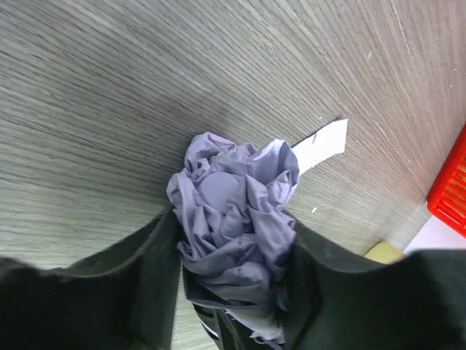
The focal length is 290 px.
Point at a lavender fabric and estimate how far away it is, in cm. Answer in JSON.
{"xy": [230, 193], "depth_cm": 11.6}
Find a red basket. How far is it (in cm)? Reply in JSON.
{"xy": [447, 195], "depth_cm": 45.9}
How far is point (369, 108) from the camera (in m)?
0.222
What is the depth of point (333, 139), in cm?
21.3
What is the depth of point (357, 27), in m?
0.166
